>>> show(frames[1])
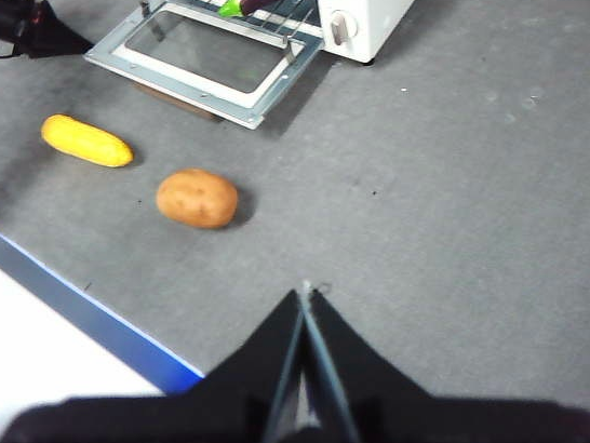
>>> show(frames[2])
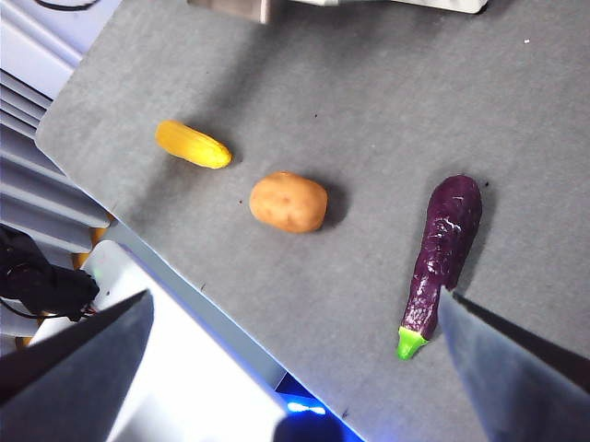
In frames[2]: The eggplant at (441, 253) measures 37 mm across.
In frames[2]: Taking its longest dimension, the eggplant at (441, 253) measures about 152 mm.
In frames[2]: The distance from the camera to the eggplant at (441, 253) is 351 mm.
